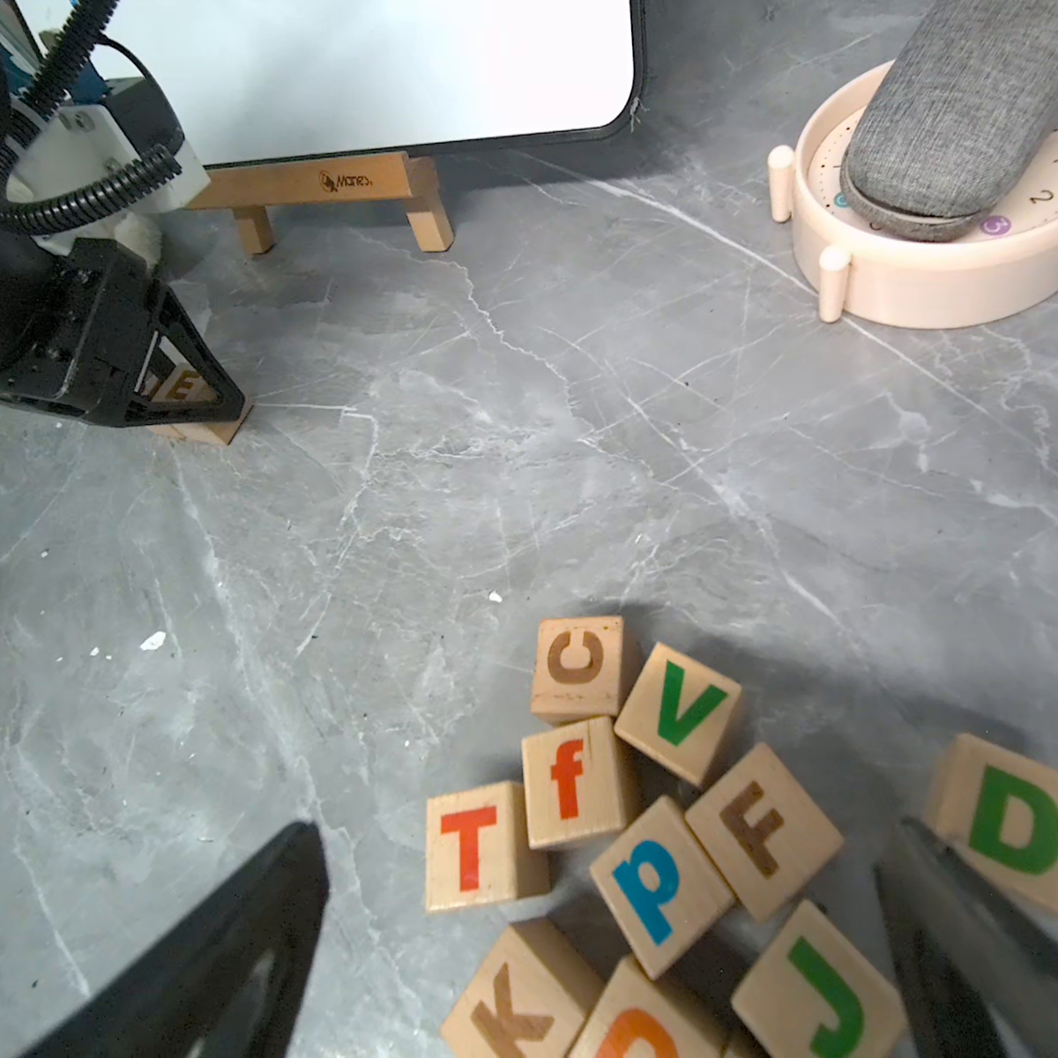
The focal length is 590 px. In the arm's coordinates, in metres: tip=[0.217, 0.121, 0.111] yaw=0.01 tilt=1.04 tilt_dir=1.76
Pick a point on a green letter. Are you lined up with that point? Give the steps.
Green letter: at (1002, 784)
Where the gripper would land if lowered vertically: (670, 875)
Gap right in the picture ≈ 0.085 m
Gap up in the picture ≈ 0.018 m
Picture right, in the arm's axes = (cos(yaw), sin(yaw)) = (cos(0.01), sin(0.01)) = (1.000, 0.010)
Picture up, in the arm's axes = (-sin(yaw), cos(yaw)) = (-0.010, 1.000)
Move = gap right × picture right + gap up × picture up = 0.085 × (1.000, 0.010) + 0.018 × (-0.010, 1.000) = (0.085, 0.019) m
Goal = tip + move = (0.217, 0.121) + (0.085, 0.019) = (0.302, 0.140) m
Distance to move = √(0.085² + 0.019²) = 0.087 m
Lined up (within 0.02 m)? 0.087 ≥ 0.02, so no
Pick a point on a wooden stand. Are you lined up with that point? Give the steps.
Wooden stand: at (367, 178)
Where the gripper would land if lowered vertically: (670, 875)
Gap right in the picture ≈ -0.142 m
Gap up in the picture ≈ 0.312 m
Picture right, in the arm's axes = (cos(yaw), sin(yaw)) = (cos(0.01), sin(0.01)) = (1.000, 0.010)
Picture up, in the arm's axes = (-sin(yaw), cos(yaw)) = (-0.010, 1.000)
Move = gap right × picture right + gap up × picture up = -0.142 × (1.000, 0.010) + 0.312 × (-0.010, 1.000) = (-0.145, 0.311) m
Goal = tip + move = (0.217, 0.121) + (-0.145, 0.311) = (0.072, 0.432) m
Distance to move = √((-0.145)² + 0.311²) = 0.343 m
Lined up (within 0.02 m)? 0.343 ≥ 0.02, so no
